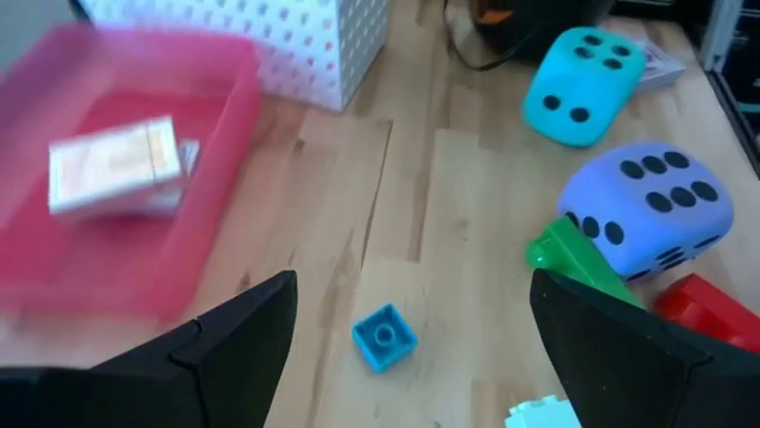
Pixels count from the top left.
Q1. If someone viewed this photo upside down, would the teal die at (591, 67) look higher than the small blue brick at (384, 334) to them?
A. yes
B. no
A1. B. no

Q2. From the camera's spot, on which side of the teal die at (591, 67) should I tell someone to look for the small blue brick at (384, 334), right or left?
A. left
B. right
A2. A. left

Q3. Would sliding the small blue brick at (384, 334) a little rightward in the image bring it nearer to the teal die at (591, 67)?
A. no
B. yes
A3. B. yes

